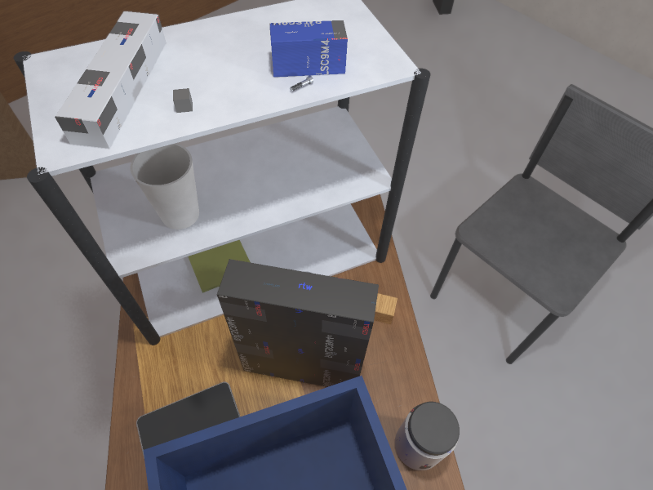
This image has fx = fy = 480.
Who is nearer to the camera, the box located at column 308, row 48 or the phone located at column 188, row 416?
The box
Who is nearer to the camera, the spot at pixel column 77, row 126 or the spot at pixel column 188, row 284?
The spot at pixel column 77, row 126
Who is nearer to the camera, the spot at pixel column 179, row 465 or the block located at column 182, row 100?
The block located at column 182, row 100
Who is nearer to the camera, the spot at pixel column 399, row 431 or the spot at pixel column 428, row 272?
The spot at pixel column 399, row 431
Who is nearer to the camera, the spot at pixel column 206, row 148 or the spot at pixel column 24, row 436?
The spot at pixel column 206, row 148
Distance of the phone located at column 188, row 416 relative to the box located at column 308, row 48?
59.8 cm
